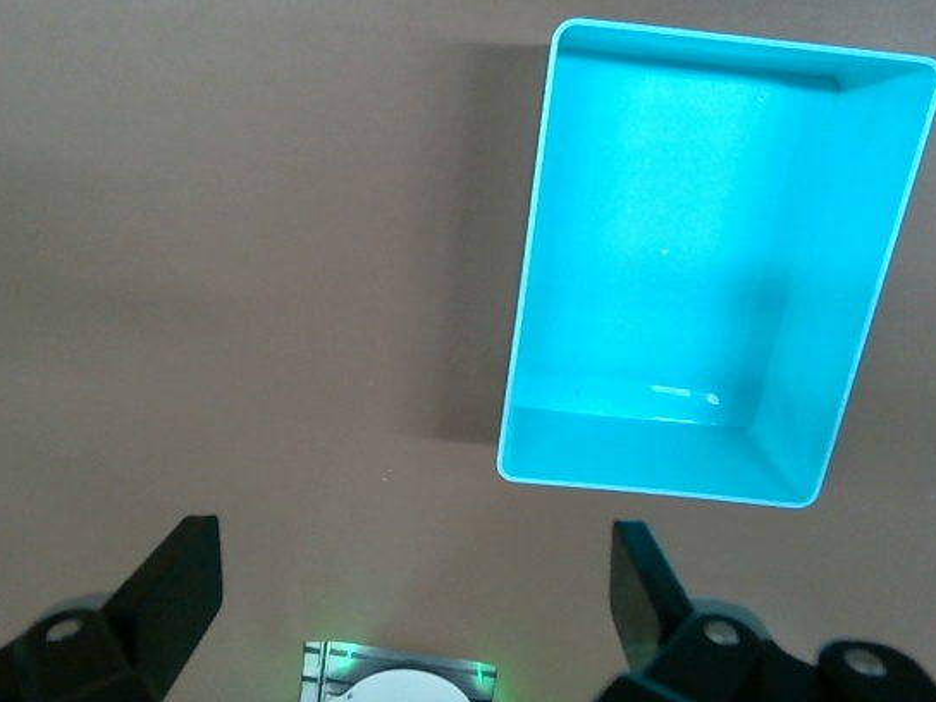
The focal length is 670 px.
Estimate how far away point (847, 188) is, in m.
0.470
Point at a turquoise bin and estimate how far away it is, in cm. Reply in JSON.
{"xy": [725, 178], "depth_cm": 52.2}
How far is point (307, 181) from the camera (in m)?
0.530
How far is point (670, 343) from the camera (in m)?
0.563
